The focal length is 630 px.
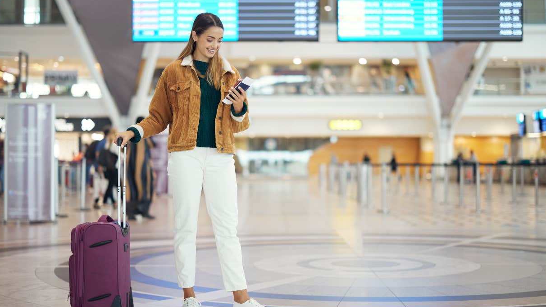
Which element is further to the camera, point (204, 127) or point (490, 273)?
point (490, 273)

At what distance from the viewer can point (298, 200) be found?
15189mm

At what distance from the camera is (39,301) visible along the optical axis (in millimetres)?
3985

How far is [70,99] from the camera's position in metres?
32.1

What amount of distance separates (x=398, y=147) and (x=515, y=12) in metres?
32.9

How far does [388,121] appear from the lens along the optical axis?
36121 millimetres

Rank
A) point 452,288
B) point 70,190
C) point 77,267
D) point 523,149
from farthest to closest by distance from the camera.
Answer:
1. point 523,149
2. point 70,190
3. point 452,288
4. point 77,267

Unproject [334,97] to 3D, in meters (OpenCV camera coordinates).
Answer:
(3.27, -2.98, 33.90)

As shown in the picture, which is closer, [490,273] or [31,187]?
[490,273]

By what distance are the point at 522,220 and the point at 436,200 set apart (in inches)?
227

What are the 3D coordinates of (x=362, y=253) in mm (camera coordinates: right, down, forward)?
(885, 987, 6241)

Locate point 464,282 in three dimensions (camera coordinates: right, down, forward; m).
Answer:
(1.40, 0.95, 4.65)

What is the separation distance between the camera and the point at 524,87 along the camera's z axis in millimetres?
33209

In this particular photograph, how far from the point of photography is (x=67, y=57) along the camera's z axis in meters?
32.2

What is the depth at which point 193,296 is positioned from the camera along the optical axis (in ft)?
11.7

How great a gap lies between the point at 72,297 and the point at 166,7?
7578 mm

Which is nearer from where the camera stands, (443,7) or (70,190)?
(443,7)

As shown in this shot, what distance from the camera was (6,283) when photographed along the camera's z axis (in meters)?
4.63

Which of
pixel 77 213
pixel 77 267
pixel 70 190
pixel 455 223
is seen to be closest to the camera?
pixel 77 267

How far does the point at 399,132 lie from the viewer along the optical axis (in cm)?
3603

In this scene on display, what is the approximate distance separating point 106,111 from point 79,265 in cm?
2975

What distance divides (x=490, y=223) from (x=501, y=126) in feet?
91.8

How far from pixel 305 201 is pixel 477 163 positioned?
4.03m
